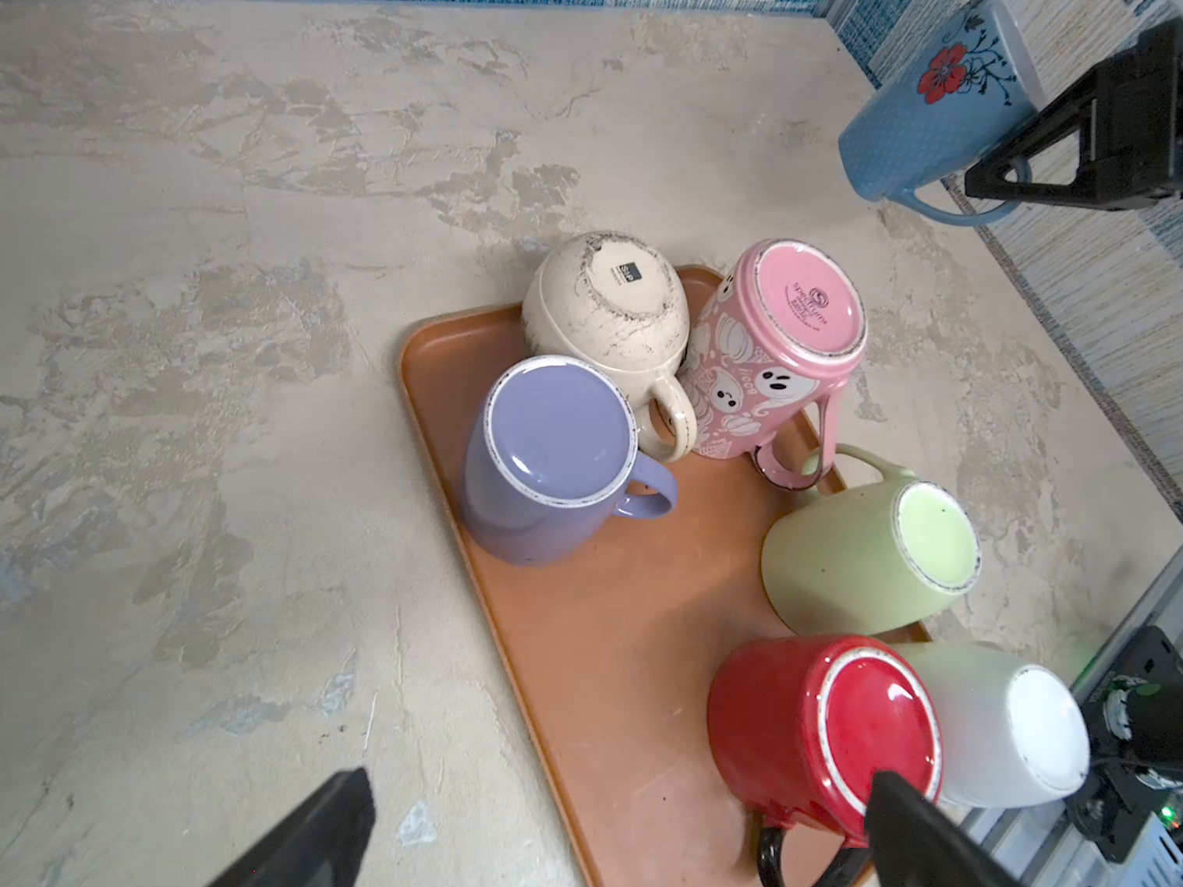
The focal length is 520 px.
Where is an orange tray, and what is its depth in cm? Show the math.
Position in the image: (620, 625)
Opposite edges: (506, 667), (759, 574)
Size in the image = √((759 − 506)² + (667 − 574)²) = 270 px
Real size ≈ 17.0 cm
Distance from the camera = focal length × real size ÷ size in the image = 520 × 17.0 ÷ 270 = 32.7 cm
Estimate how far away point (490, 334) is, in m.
0.347
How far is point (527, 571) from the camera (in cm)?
30.1
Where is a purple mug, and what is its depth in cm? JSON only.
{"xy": [552, 465], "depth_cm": 23.7}
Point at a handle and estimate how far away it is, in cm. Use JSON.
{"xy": [641, 504], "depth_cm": 31.5}
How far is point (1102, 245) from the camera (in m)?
0.565
